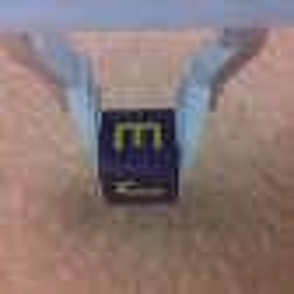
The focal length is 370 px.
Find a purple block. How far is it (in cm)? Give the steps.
Pixel: (138, 152)
Endpoints: (99, 155), (176, 155)
Size in pixels = 176 - 99 = 77 px
Real size: about 3.6 cm
Depth = focal length * real size / size in pixels = 370 * 3.6 / 77 = 17.3 cm
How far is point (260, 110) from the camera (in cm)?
26.9
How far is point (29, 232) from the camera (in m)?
0.21
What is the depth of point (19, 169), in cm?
23.6
